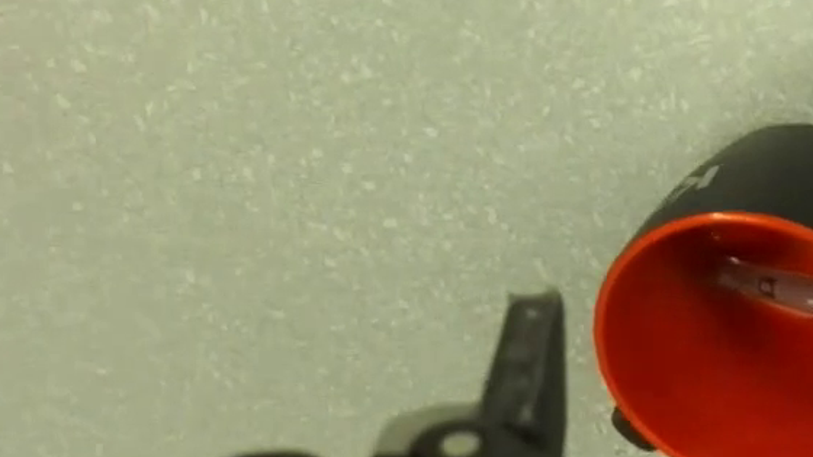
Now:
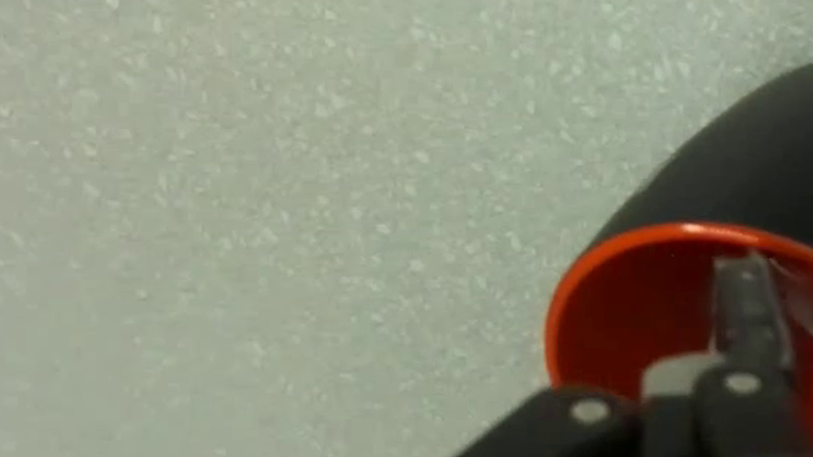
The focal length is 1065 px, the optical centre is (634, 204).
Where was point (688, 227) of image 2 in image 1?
[751, 217]
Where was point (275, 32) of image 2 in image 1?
[327, 4]
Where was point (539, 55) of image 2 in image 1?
[567, 72]
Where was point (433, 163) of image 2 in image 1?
[439, 139]
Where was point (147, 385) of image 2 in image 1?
[41, 296]
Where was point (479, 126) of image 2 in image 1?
[494, 117]
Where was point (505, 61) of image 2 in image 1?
[537, 70]
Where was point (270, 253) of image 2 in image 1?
[242, 190]
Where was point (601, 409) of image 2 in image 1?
on the gripper
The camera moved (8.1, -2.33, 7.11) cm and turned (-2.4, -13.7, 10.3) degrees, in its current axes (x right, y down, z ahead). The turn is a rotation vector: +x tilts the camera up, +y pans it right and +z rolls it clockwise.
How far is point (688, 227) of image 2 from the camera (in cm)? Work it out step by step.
Same point in image 1: (751, 217)
Lens distortion: small
Corrected for the turn = (751, 217) rotated by (2.4, 13.7, -10.3) degrees = (1016, 126)
Parallax in x = 1016 - 688 = 328 px
Pixels from centre = 1016 - 634 = 382 px
Depth = (focal length * move right - pixels from centre * move ahead) / parallax = (1065 * 8.1 - 382 * 7.11) / 328 = (8626.5 - 2716.02) / 328 = 5910.48 / 328 = 18.0 cm
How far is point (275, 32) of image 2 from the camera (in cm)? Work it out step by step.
Same point in image 1: (327, 4)
Lens distortion: small
Corrected for the turn = (327, 4) rotated by (2.4, 13.7, -10.3) degrees = (554, 1)
Parallax in x = 554 - 275 = 279 px
Pixels from centre = 554 - 634 = -80 px
Depth = (focal length * move right - pixels from centre * move ahead) / parallax = (1065 * 8.1 - (-80) * 7.11) / 279 = (8626.5 - (-568.8)) / 279 = 9195.3 / 279 = 33.0 cm
